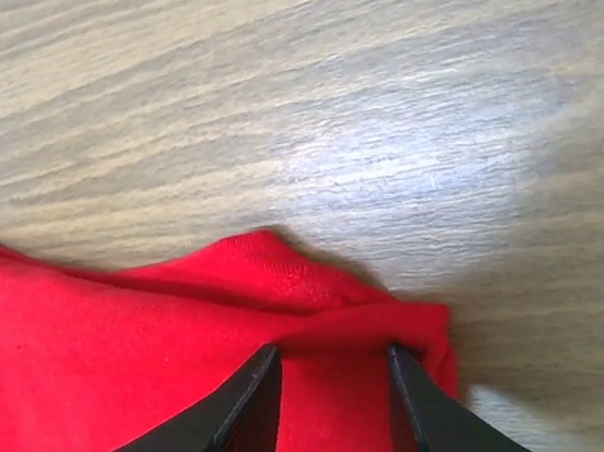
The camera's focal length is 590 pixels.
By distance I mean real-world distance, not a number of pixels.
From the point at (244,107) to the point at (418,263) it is 6 centimetres.
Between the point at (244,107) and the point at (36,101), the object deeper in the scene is the point at (36,101).
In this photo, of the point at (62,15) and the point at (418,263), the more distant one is the point at (62,15).
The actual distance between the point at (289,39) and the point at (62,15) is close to 8 centimetres.
